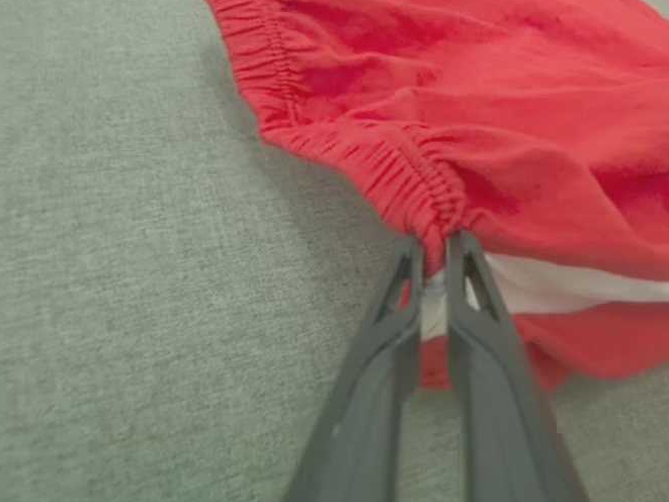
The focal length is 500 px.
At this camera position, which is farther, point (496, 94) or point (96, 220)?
point (496, 94)

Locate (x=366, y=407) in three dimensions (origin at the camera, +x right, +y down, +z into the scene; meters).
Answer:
(0.005, 0.021, 0.067)

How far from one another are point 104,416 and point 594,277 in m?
0.131

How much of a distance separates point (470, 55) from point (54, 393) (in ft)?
0.683

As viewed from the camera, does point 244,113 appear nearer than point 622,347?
No

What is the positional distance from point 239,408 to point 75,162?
3.94 inches

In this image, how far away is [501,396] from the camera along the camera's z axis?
2.54 inches

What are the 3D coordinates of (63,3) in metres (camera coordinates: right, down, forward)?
(-0.122, -0.113, 0.240)

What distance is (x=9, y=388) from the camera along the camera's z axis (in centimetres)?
13.1

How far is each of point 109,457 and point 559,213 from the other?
12.6 cm

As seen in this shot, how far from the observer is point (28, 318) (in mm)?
141

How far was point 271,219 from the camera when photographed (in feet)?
0.539

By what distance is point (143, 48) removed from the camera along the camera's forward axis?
21.8 cm

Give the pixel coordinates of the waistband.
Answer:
(435, 239)

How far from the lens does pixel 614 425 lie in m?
0.134

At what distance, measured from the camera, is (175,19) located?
0.774 ft

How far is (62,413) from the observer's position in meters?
0.128
